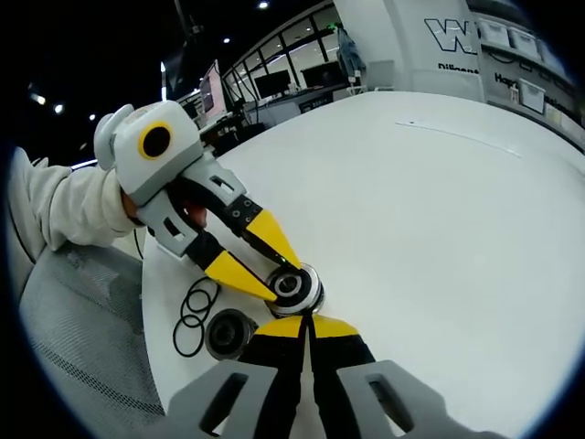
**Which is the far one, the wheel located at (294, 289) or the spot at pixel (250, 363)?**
The wheel located at (294, 289)

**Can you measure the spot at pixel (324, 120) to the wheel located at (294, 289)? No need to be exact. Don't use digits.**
Fifty-three centimetres

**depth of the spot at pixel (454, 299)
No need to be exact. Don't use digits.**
Nine centimetres

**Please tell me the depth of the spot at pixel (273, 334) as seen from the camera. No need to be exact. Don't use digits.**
Nine centimetres

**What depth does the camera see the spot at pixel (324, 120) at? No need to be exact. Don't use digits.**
Fifty-one centimetres

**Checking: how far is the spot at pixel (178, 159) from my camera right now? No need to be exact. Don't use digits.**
Twelve centimetres

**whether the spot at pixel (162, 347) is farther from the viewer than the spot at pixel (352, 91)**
No

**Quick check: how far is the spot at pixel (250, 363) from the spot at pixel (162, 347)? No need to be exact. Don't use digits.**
Fifteen centimetres

